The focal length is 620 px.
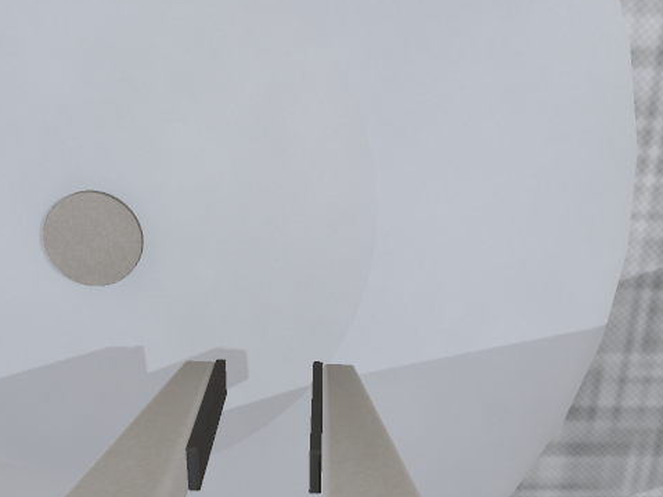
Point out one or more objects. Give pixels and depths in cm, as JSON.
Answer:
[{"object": "coin", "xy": [93, 238], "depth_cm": 13.9}, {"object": "plate", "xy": [270, 213], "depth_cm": 14.1}]

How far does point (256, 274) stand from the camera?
0.145 m

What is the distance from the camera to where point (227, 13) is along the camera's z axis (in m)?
0.130

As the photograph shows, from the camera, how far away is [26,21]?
0.128 metres

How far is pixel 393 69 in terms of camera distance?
13.1 cm

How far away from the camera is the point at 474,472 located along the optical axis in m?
0.147

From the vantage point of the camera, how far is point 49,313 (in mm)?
145

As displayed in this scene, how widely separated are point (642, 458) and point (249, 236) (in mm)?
121

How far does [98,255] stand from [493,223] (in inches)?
3.48

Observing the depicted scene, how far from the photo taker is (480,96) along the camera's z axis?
0.129 m

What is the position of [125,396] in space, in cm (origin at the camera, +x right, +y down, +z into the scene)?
(-5.1, 3.7, 15.2)

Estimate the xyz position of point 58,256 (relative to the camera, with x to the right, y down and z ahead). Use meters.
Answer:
(-0.062, 0.002, 0.140)

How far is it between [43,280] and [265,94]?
0.220ft

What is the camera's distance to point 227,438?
0.156m
